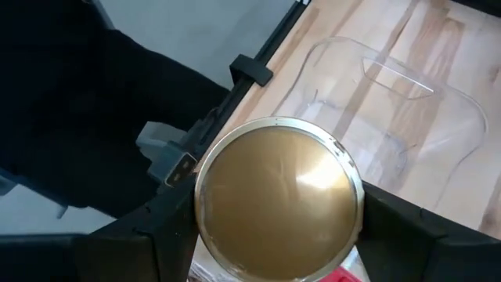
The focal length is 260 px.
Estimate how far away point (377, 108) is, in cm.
33.6
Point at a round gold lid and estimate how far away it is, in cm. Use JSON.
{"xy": [279, 207], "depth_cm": 8.3}
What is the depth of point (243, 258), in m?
0.083
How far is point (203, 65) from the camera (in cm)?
129.9
